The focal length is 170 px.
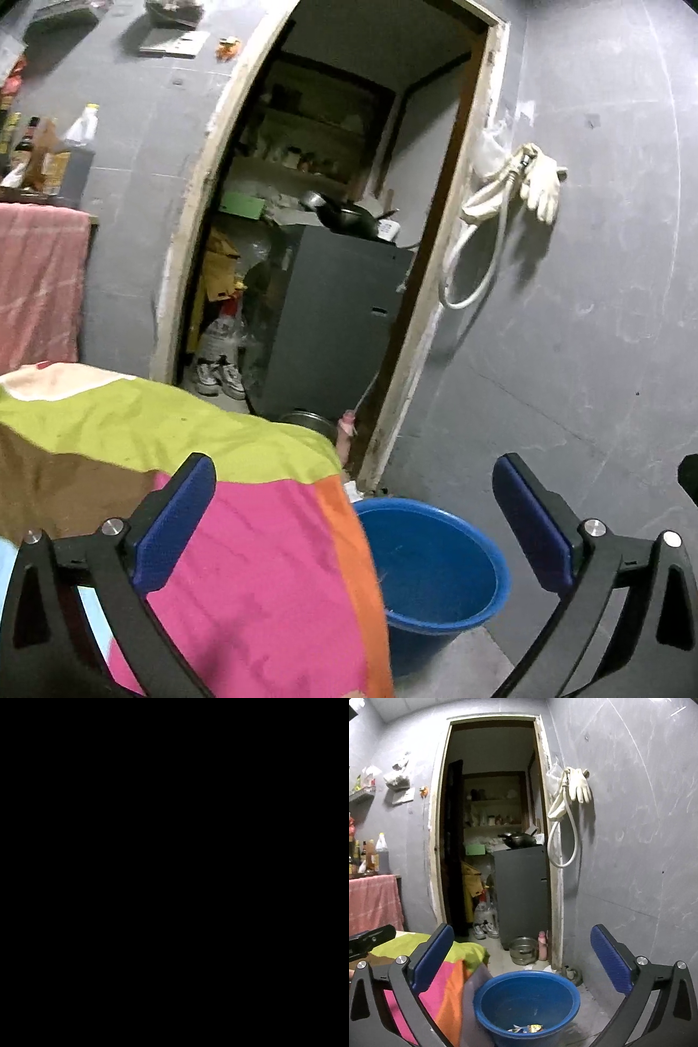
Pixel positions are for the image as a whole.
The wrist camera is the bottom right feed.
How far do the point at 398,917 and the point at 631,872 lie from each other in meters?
1.097

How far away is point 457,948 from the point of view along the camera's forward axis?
402 millimetres

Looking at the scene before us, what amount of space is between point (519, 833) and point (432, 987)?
1385mm

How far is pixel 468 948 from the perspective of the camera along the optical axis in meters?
0.412

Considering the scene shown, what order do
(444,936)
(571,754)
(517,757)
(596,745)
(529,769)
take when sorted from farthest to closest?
1. (529,769)
2. (517,757)
3. (571,754)
4. (596,745)
5. (444,936)

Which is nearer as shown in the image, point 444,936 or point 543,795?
point 444,936

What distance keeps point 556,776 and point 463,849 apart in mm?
1389

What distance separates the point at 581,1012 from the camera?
565 millimetres

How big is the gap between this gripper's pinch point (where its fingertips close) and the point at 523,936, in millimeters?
1257

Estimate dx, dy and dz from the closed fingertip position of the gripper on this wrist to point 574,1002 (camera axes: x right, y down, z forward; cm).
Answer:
(12.6, 27.0, 16.3)

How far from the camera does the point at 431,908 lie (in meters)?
0.830

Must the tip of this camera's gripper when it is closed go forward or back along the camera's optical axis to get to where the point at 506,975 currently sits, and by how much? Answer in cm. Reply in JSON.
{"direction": "forward", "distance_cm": 30.5}

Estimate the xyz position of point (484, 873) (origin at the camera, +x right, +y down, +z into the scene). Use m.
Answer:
(-0.474, 0.014, 1.969)

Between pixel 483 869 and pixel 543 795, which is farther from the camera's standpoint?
pixel 483 869

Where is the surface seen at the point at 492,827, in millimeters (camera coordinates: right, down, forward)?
(-402, -597, 2095)

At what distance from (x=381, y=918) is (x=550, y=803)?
109.8 cm

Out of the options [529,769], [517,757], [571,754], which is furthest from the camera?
[529,769]

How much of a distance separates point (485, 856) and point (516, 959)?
4.288ft

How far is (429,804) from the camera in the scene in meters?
0.799

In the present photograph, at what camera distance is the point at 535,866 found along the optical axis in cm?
129.8

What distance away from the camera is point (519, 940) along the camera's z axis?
3.909ft

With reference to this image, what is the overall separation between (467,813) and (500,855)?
3.850ft

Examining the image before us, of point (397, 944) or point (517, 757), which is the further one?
point (517, 757)

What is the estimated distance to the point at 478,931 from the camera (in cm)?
158.6

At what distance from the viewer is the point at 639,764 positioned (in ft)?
1.125

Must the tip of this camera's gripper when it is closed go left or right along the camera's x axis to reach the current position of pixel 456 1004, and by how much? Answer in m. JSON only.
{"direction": "left", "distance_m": 0.121}

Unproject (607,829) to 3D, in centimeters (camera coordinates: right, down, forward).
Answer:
(34.8, -18.1, 60.4)
